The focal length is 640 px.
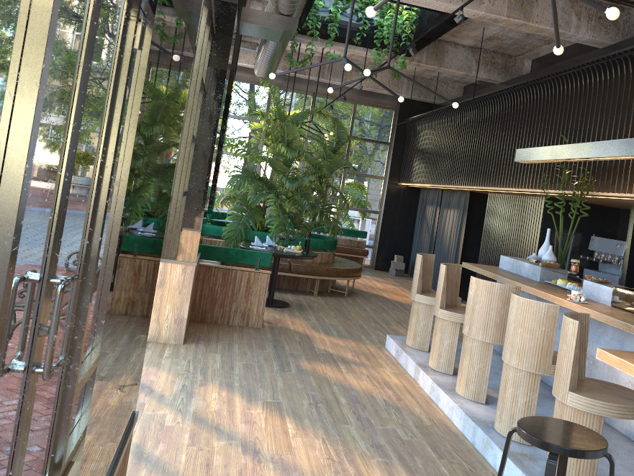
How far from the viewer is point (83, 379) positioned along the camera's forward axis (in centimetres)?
132

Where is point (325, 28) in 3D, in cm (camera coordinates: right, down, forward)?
(12, -326, 978)

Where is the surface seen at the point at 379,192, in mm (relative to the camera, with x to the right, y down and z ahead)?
(1457, -1054, 14829)

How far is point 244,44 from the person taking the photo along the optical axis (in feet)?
40.2

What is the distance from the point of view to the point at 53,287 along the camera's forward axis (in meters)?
1.30

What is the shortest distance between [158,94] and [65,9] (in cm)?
31

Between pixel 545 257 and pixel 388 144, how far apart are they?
858cm

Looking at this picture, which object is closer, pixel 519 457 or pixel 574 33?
pixel 519 457

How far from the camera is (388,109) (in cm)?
1465

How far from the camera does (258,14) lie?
702 cm

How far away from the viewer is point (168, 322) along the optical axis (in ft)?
20.6

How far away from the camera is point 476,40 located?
10050 millimetres

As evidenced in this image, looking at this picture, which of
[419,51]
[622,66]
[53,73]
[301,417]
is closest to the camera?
[53,73]

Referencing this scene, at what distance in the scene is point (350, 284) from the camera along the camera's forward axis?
11.9 metres

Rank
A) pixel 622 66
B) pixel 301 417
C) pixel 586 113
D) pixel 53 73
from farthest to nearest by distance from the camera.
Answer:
pixel 586 113 → pixel 622 66 → pixel 301 417 → pixel 53 73

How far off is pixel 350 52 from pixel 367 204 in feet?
16.4

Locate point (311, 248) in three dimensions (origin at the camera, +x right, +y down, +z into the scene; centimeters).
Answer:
(-7, 16, 1036)

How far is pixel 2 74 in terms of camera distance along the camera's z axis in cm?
125

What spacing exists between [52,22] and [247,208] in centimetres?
911

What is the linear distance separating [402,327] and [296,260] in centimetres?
245

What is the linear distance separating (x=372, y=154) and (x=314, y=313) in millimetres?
6860

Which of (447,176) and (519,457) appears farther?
(447,176)

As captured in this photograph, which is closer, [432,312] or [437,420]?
[437,420]
